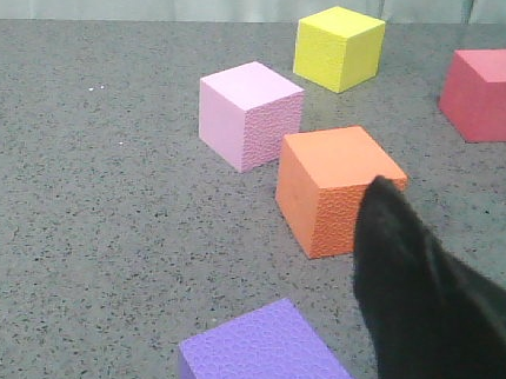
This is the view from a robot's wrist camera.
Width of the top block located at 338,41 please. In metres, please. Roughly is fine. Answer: 0.08m
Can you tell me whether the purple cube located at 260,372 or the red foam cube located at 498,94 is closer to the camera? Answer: The purple cube
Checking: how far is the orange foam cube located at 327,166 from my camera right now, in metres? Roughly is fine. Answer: 0.37m
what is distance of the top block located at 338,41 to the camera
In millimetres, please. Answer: 550mm
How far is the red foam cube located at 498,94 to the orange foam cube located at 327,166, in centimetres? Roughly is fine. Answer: 20cm
